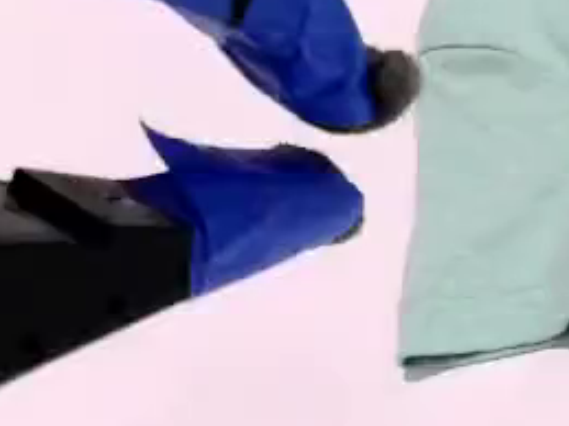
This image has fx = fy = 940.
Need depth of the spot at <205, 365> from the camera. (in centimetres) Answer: approximately 24.7 cm
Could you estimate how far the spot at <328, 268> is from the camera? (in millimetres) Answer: approximately 232 mm
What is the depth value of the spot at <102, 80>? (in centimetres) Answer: approximately 34.3 cm
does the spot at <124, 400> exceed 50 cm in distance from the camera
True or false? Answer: false
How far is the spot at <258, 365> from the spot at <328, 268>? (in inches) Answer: approximately 1.2 in
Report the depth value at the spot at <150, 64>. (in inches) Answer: approximately 12.9 in
